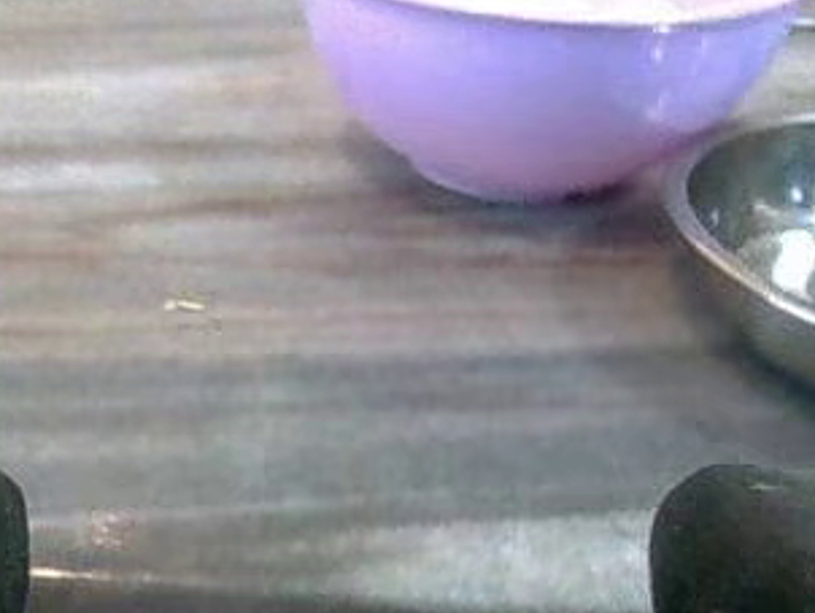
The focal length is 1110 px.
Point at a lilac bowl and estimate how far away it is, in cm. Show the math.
Location: (530, 39)
Edges: (317, 45), (778, 45)
Size in pixels = 778 − 317 = 461 px
Physical size ≈ 11.4 cm
Distance from the camera = focal length × physical size / size in pixels = 1110 × 11.4 / 461 = 27.4 cm
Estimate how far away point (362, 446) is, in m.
0.222
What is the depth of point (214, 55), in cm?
40.9
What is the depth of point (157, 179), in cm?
32.0
